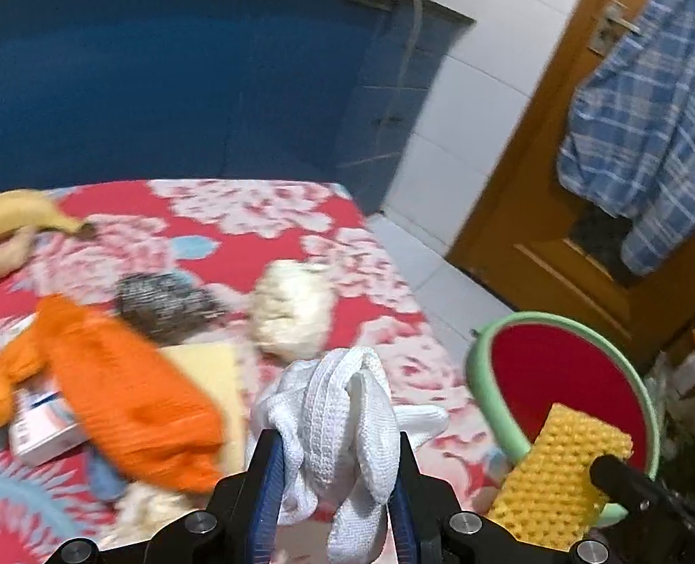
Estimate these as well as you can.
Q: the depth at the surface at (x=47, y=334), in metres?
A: 0.158 metres
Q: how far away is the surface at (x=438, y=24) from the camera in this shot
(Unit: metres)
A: 1.000 metres
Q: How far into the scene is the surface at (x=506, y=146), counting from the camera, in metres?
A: 1.184 metres
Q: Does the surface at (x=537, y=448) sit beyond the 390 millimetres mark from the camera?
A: No
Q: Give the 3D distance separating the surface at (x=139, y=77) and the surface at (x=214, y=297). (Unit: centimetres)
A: 44.0 centimetres
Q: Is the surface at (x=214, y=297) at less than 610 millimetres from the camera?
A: Yes
